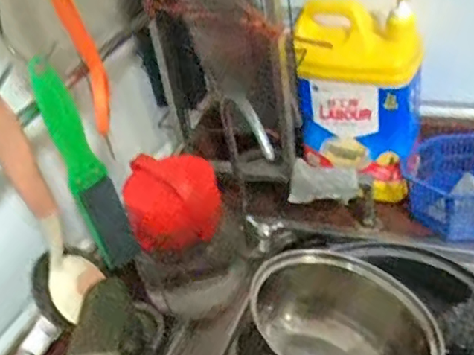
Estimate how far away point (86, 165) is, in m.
0.481
